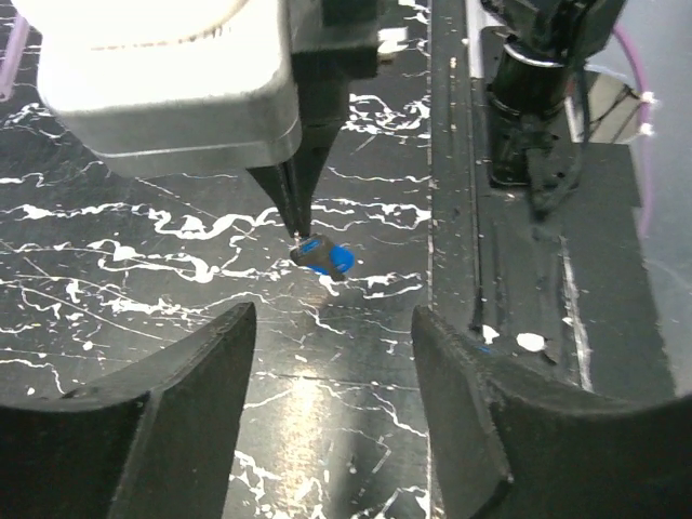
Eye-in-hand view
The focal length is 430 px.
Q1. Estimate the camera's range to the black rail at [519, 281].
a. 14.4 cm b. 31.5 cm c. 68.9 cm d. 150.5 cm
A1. b

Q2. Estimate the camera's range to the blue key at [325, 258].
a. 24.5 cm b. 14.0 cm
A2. a

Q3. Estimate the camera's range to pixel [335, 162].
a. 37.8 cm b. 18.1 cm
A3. a

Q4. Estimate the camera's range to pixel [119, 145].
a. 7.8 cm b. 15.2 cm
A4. a

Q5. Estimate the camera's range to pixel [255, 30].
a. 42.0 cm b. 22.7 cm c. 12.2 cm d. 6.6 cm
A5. d

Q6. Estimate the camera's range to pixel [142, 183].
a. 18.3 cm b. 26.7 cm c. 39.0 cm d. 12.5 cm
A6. c

